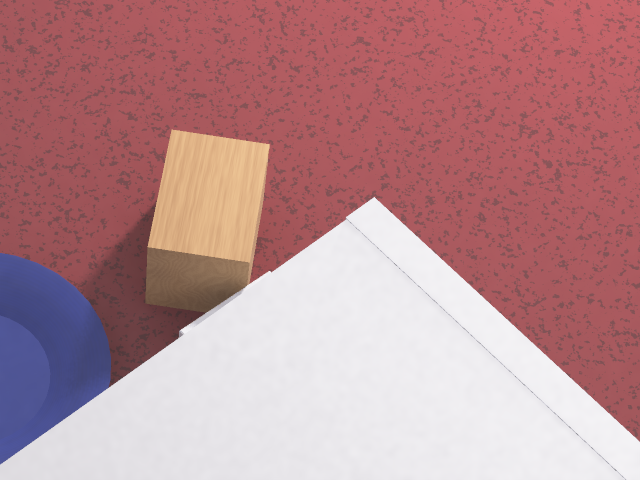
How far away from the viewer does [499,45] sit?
1357mm

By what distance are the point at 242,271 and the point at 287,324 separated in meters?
0.507

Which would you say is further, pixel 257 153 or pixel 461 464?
pixel 257 153

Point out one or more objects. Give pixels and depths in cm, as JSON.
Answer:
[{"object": "block", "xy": [205, 220], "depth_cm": 119.0}]

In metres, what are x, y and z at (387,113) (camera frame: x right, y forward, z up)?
(0.042, 1.318, 0.078)

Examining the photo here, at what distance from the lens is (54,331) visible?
119.6cm

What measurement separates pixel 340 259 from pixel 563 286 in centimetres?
57.8

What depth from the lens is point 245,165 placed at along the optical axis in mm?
1214

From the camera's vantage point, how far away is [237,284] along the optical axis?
1196mm

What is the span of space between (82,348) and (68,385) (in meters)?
0.024

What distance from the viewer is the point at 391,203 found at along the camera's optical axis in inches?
50.35

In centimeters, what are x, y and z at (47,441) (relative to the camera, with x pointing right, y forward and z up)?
(-8.2, 64.7, -6.1)

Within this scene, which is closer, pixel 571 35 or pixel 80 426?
pixel 80 426

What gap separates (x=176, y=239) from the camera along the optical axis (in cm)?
118.1

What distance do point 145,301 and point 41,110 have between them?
0.499 ft

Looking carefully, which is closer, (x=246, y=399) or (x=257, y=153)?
(x=246, y=399)

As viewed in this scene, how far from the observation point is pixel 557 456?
0.660 m

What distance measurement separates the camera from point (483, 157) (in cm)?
130.5
